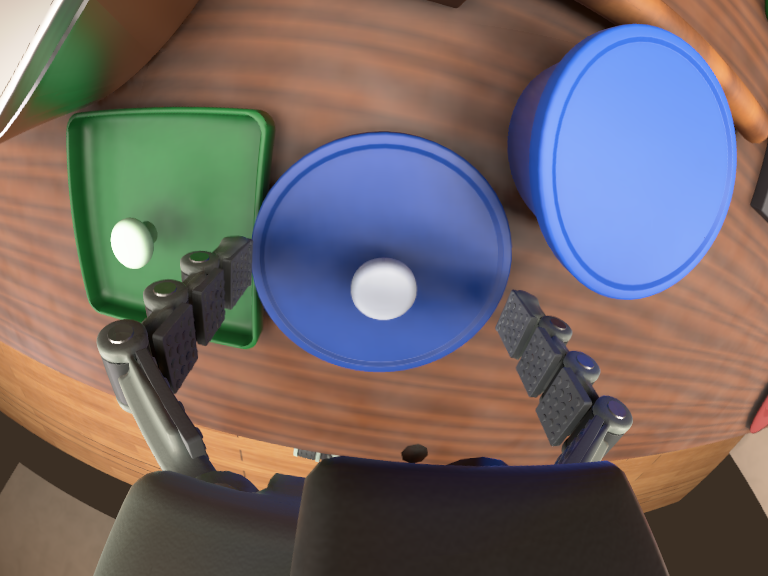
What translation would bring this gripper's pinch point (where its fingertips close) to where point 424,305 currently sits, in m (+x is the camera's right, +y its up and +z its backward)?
(0.021, -0.010, -0.024)

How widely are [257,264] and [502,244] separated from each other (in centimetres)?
11.8

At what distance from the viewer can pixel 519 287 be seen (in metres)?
0.188

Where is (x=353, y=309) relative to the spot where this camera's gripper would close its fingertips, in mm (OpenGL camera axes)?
(-15, -12, -23)

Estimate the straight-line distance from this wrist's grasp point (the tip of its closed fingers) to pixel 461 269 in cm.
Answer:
4.2

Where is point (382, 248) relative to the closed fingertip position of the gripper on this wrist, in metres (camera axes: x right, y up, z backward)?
(0.000, 0.017, -0.008)

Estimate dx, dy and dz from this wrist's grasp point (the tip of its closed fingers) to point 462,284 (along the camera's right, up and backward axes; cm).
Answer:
(4.0, 0.1, -1.9)

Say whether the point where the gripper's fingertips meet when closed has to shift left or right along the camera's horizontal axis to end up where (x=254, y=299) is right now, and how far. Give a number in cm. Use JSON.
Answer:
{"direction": "left", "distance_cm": 6.6}

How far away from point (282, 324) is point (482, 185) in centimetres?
12.0

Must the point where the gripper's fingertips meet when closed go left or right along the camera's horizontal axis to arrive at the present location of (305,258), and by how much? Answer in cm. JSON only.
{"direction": "left", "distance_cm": 3.6}

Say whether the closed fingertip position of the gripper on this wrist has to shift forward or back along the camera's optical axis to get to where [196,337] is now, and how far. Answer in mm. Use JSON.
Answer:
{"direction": "back", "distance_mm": 43}

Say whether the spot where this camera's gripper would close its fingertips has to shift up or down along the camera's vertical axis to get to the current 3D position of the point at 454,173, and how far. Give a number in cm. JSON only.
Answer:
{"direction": "up", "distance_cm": 4.9}

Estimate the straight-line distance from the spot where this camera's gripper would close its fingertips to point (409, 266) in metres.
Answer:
0.020

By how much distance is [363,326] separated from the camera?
0.178 meters

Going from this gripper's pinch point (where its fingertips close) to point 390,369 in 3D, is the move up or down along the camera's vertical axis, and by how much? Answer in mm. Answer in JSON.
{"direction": "down", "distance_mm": 47}

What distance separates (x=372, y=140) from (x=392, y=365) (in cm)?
12.0

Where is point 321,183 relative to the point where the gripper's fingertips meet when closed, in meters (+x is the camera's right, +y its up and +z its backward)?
(-0.026, 0.044, 0.008)

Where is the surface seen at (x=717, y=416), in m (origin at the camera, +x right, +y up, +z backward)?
(0.458, -0.176, -0.288)

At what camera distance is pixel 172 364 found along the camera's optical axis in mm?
81

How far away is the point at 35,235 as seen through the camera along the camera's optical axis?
0.163m
